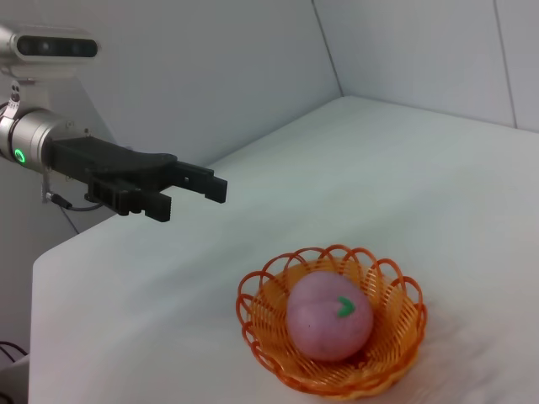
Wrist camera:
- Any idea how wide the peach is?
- 6.6 cm
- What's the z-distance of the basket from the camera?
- 38.6 cm
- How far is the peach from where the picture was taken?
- 37.4 cm
